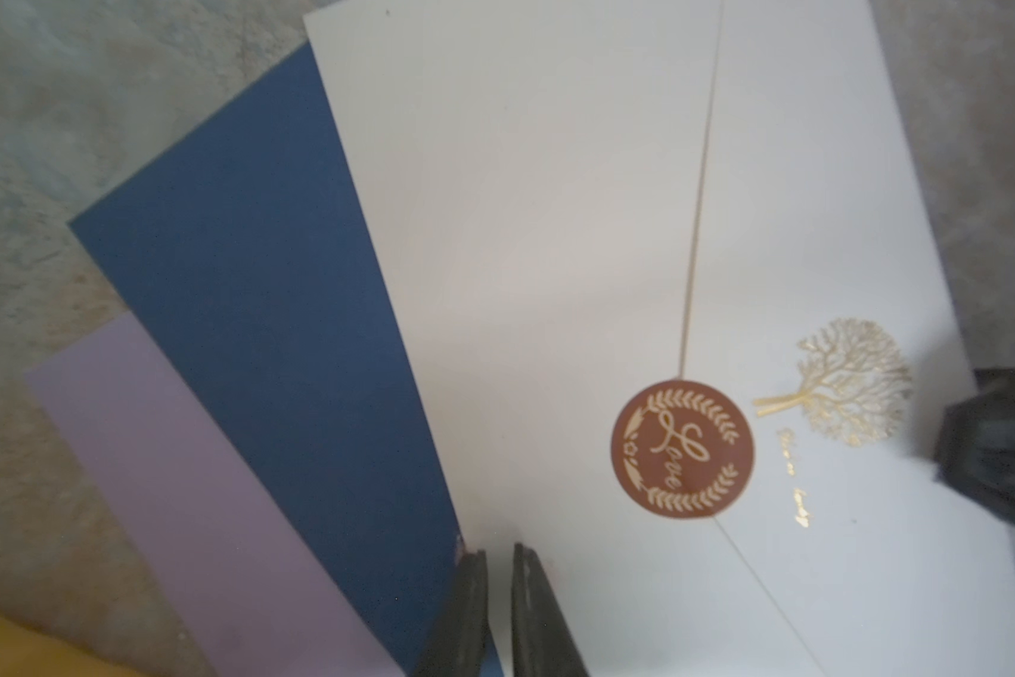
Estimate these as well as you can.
### If I'm looking through this camera, how far away is the gold tree seen at (x=853, y=390)? [cm] Tell me briefly.
9.3 centimeters.

### Please work out how wide the round brown seal seen at (x=683, y=452) is. [cm] Tell me briefly.
Just about 3.3 centimeters.

### what depth is the round brown seal seen at (x=683, y=452) at
[cm] Tell me briefly.
Maybe 9.3 centimeters.

### How much distance separates the camera from the navy envelope seen at (x=243, y=283)? [cm] Answer in a sentence.
It's 8.7 centimeters away.

